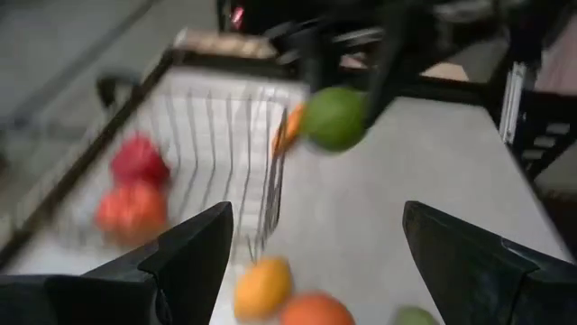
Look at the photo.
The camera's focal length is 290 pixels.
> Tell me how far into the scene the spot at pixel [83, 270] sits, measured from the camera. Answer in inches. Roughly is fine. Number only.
14
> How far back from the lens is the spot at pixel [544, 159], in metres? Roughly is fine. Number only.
0.59
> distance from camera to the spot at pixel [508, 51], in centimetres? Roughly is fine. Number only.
57
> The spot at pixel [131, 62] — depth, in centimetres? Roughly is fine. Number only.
235
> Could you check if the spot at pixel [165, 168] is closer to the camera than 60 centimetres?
Yes.
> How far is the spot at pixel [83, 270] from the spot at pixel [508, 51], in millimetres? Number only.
796
